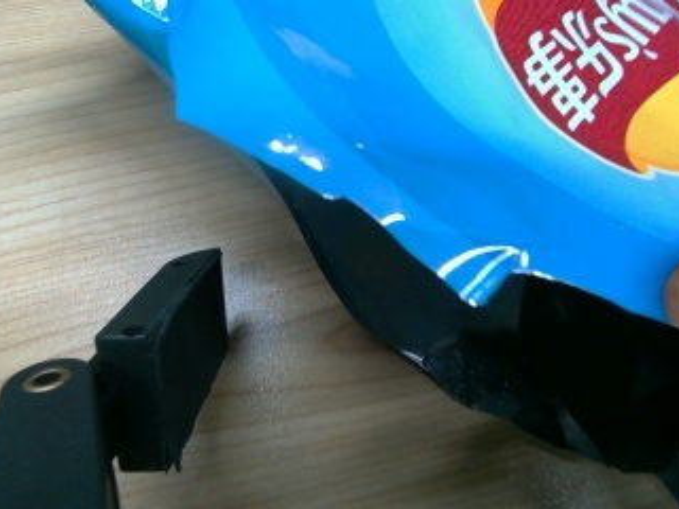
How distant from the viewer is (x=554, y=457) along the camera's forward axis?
0.389 ft

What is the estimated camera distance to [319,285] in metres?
0.138

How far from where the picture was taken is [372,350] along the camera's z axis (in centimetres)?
12.8

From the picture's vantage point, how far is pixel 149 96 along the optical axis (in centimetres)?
17.4

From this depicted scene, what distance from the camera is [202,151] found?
162mm

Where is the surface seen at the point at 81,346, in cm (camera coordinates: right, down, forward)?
(-7.2, 2.6, 12.5)

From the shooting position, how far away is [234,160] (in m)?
0.161

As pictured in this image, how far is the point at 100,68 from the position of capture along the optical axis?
0.180 m

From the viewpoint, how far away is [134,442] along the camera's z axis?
2.69 inches

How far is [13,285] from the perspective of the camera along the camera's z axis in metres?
0.133

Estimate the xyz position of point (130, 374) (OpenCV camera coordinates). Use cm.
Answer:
(-3.1, 1.8, 6.6)

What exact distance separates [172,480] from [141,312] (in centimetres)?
6.0

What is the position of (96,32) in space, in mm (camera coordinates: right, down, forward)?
(-103, -94, 191)

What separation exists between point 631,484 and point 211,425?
108 mm
